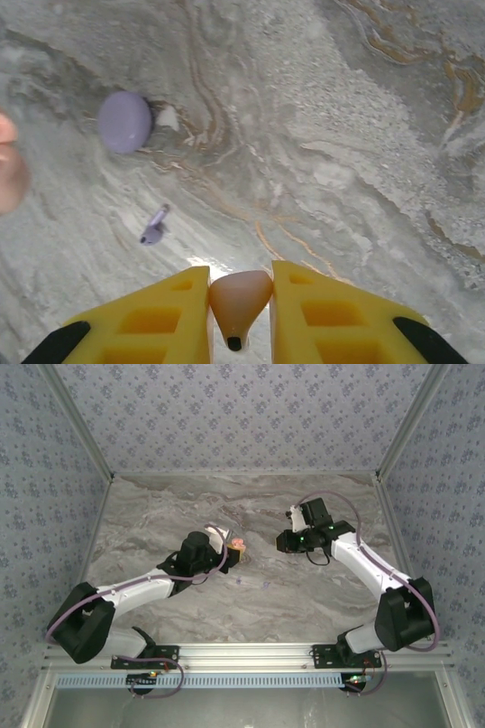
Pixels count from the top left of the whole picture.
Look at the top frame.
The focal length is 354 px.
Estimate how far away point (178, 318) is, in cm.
6.6
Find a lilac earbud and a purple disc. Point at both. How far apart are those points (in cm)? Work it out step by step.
Lilac earbud: at (154, 226), depth ≈ 27.7 cm
Purple disc: at (124, 121), depth ≈ 27.2 cm
Difference in the image plane ≈ 8.5 cm
Depth difference = 27.7 - 27.2 = 0.5 cm
Total distance = √(difference in the image plane² + depth difference²) = √(8.5² + 0.5²) = 8.5 cm
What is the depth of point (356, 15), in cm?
21.3
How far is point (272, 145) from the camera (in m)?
0.236
